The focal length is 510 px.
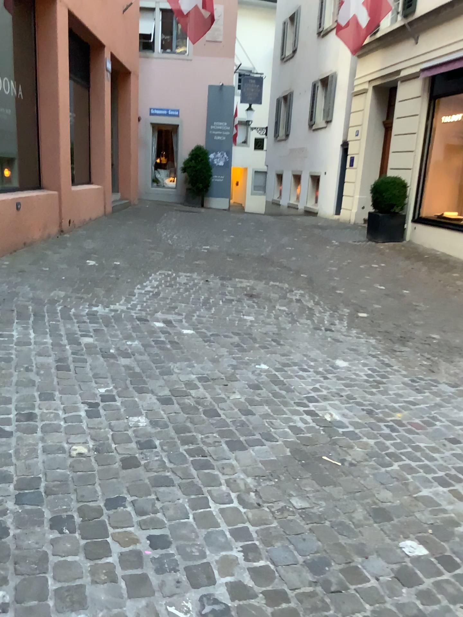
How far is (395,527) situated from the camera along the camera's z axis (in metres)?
2.00

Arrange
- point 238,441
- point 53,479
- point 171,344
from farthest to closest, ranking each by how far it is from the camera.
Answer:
point 171,344, point 238,441, point 53,479

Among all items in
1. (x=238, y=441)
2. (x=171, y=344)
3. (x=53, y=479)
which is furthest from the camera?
(x=171, y=344)

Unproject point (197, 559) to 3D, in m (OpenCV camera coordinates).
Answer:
(-0.11, 0.84, 1.67)

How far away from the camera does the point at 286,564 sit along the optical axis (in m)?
1.71

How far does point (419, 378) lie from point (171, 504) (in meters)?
2.43

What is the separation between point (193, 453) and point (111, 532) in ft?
2.08

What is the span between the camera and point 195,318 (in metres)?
4.38

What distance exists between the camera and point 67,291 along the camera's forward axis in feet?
15.0

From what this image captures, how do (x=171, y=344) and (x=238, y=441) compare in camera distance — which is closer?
(x=238, y=441)

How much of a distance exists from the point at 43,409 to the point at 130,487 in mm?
720

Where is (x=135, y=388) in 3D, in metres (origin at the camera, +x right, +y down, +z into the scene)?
(-0.53, 0.48, 2.86)

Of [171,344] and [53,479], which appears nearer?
[53,479]

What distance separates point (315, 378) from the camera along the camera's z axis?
11.4 feet

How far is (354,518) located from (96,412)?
1.28 meters

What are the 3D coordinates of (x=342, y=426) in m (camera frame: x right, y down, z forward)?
(0.61, 0.68, 2.81)

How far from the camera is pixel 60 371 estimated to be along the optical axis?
291cm

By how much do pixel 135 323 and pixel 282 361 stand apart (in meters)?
1.19

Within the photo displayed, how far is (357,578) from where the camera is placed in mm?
1704

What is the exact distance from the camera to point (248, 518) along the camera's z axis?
1.92 meters

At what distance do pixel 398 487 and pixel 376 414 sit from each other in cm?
76

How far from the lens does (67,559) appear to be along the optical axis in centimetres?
158
